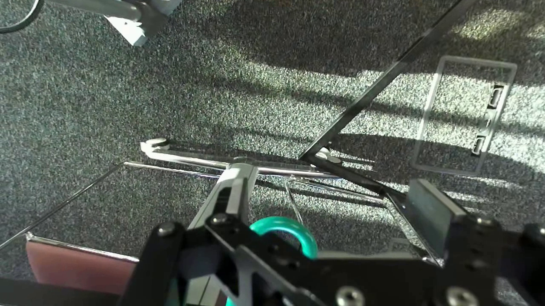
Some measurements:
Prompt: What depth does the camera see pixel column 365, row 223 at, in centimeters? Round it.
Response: 100

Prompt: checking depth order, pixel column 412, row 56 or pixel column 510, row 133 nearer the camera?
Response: pixel column 412, row 56

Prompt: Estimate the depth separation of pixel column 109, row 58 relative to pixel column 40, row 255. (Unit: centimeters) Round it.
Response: 30

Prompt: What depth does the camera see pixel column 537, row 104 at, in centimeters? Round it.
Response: 83

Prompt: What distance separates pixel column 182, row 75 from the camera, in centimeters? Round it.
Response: 89

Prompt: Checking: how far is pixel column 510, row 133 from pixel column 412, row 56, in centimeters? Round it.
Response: 45

